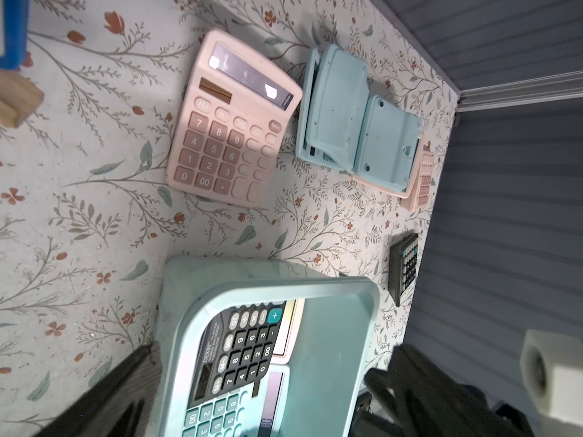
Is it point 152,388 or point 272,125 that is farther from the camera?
point 272,125

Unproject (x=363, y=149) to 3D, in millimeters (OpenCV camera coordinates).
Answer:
(106, -96, 377)

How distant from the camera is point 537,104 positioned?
0.62 meters

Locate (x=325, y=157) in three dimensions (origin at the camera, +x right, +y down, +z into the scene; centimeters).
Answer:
(4.7, -8.1, 35.4)

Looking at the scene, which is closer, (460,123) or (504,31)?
(504,31)

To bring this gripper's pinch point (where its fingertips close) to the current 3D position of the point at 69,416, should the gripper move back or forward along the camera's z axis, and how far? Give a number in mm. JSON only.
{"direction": "back", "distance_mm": 38}

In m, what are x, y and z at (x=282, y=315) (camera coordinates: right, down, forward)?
(-0.012, 0.113, 0.305)

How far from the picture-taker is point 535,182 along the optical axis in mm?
608

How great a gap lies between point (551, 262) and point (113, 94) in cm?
83.1

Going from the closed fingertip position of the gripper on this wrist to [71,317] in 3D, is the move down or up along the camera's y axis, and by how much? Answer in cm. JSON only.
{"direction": "down", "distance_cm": 3.6}

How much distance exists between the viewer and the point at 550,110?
1.970ft

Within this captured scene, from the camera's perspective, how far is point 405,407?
90 millimetres

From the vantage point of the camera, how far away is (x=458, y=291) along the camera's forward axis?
697 mm

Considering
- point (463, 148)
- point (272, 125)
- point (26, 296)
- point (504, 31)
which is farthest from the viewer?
point (463, 148)

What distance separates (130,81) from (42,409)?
0.967 feet

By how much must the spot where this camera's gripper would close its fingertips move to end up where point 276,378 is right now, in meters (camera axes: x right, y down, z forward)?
(-0.014, 0.152, 0.236)

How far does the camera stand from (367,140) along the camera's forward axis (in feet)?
1.24

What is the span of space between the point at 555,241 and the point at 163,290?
0.77 m

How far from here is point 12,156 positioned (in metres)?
0.17

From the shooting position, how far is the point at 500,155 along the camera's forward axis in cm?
65.5

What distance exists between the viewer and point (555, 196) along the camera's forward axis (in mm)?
583

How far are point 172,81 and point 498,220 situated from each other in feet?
2.50

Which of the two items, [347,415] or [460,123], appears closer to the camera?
[347,415]

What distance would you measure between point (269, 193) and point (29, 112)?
9.34 inches

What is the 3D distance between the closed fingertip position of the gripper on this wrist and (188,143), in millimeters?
206

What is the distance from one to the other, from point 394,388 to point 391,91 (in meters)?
0.48

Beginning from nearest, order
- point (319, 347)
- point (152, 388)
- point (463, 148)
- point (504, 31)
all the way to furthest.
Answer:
point (152, 388)
point (319, 347)
point (504, 31)
point (463, 148)
